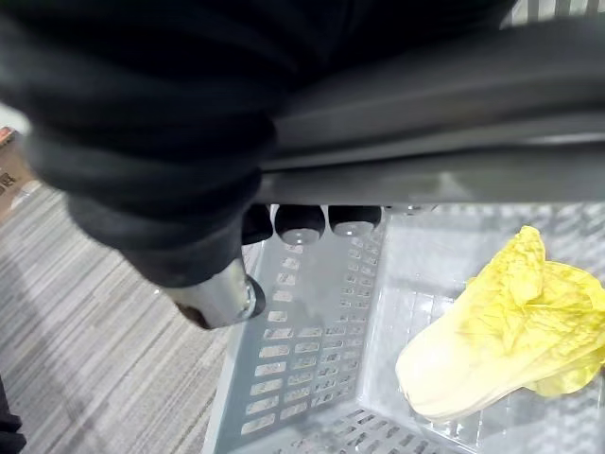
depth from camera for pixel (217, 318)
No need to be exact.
Close to 0.09 metres.

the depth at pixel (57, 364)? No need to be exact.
It's roughly 0.88 metres from the lens.

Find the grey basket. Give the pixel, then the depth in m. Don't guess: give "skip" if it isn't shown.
(283, 378), 0.22 metres

